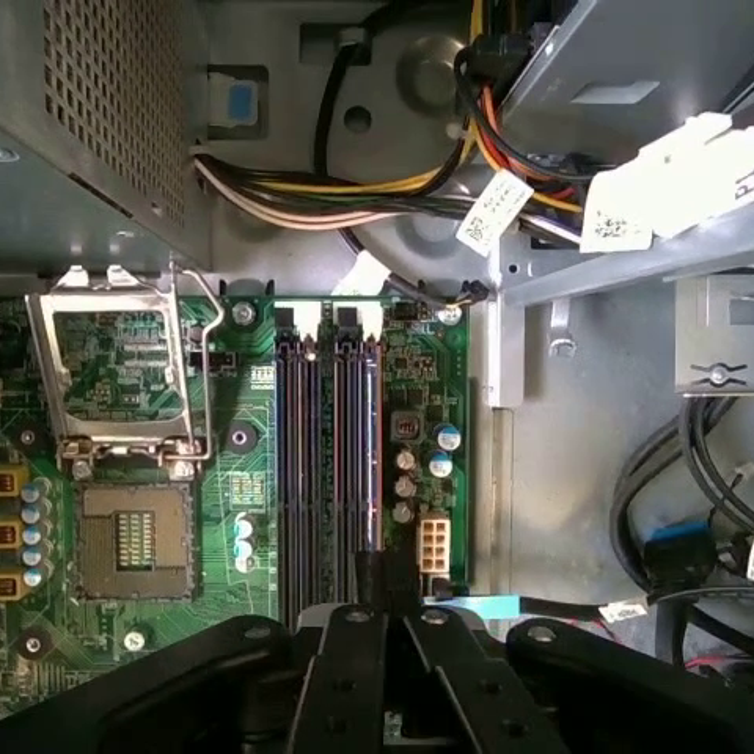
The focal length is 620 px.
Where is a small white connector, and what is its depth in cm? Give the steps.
Location: (434, 547)
Endpoints: (433, 514), (433, 577)
Size in the image = 577 - 514 = 63 px
Physical size ≈ 2.2 cm
Depth = focal length * physical size / size in the image = 620 * 2.2 / 63 = 21.7 cm
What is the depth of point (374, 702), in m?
0.08
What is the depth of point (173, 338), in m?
0.20
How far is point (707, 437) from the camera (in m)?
0.23
